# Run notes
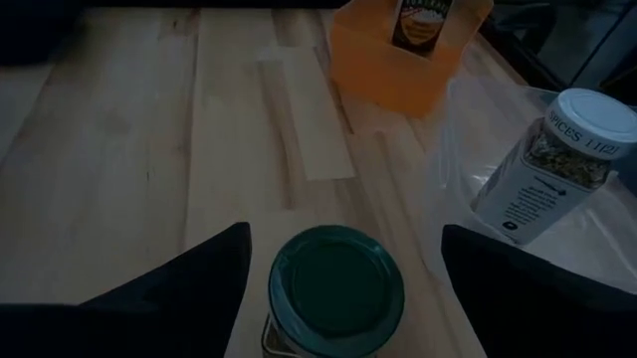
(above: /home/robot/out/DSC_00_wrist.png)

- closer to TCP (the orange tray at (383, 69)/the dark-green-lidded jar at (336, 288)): The dark-green-lidded jar
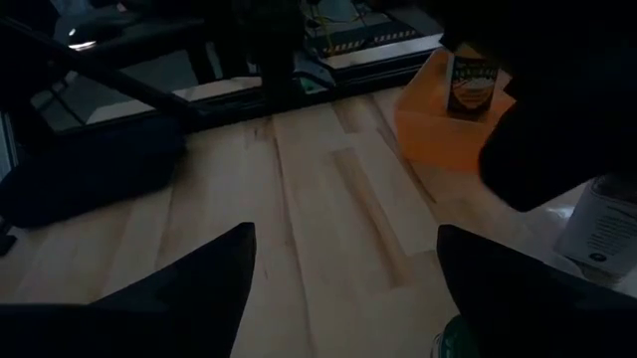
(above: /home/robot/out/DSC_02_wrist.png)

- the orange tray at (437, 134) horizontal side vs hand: Right
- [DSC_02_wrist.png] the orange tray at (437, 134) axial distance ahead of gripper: 24.1cm
